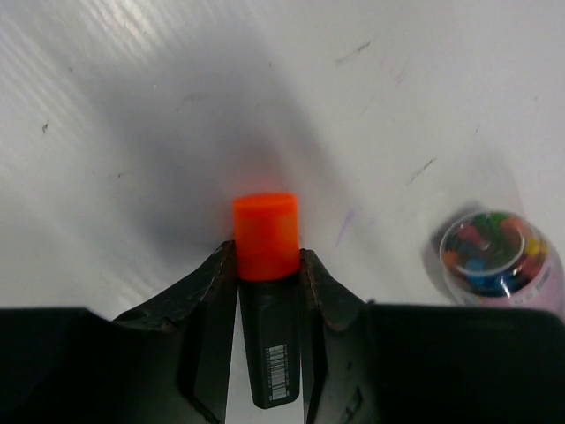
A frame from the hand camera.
* **the orange cap at (x=266, y=218) est. width:** 2.5 centimeters
